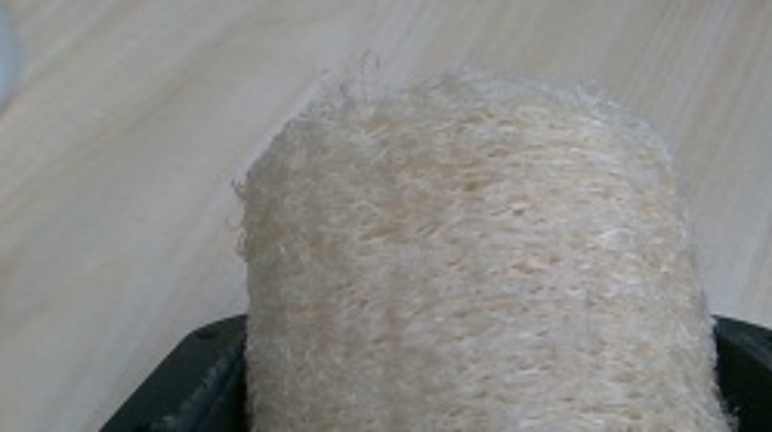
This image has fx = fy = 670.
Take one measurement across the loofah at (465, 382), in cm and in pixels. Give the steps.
True size: about 4.4 cm
Edge pixels: (251, 386), (714, 379)
Size in pixels = sqrt((714 - 251)^2 + (386 - 379)^2) = 463 px
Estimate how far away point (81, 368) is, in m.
0.14
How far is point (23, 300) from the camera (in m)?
0.15
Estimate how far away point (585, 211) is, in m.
0.06
